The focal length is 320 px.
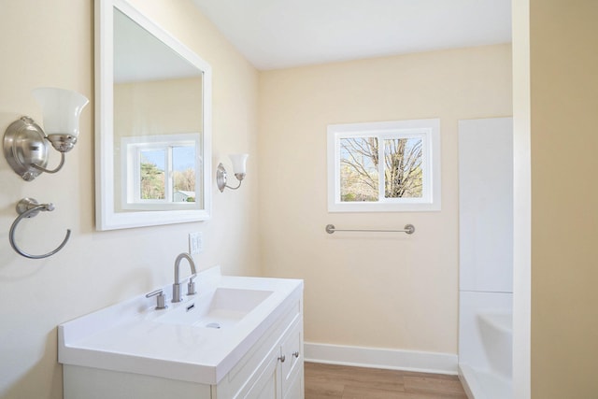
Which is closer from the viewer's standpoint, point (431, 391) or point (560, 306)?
point (560, 306)

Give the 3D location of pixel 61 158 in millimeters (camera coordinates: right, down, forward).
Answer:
(-785, -136, 1051)

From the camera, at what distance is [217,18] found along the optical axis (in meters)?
1.97

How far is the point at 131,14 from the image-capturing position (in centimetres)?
133

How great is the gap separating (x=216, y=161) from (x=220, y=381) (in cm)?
140

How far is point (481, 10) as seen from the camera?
75.4 inches

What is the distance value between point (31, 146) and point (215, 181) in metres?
1.13

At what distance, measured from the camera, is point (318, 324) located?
2.67 m

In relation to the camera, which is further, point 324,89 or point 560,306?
point 324,89

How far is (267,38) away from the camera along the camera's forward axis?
2.23 meters

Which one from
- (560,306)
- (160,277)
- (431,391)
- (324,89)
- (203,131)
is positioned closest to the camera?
(560,306)

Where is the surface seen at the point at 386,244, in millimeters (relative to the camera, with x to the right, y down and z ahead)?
(695, 357, 2533)

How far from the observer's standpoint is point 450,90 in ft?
7.91

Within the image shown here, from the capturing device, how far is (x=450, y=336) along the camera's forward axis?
242 centimetres

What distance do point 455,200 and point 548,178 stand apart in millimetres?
1346

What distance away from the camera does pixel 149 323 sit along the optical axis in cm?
125

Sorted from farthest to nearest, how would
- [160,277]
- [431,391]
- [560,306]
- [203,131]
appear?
[431,391] → [203,131] → [160,277] → [560,306]

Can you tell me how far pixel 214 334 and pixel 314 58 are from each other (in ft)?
7.15

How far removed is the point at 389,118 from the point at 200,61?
4.80 feet

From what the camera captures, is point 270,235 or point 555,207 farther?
point 270,235

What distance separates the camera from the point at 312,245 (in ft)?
8.77

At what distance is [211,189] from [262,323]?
100 cm

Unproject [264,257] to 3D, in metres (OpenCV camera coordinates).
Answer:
(-0.30, 0.51, 2.78)
